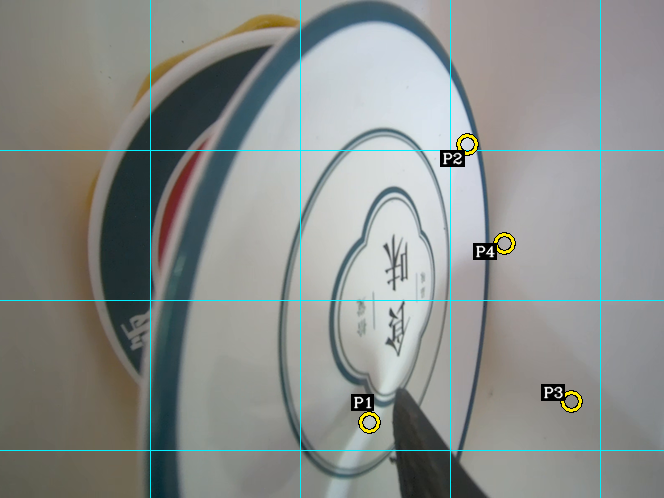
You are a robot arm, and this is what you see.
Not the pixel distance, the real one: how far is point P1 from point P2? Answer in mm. 134
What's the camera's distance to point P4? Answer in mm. 172
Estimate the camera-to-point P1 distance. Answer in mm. 108
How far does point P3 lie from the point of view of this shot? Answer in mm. 146
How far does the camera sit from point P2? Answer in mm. 148
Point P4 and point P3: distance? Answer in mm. 83
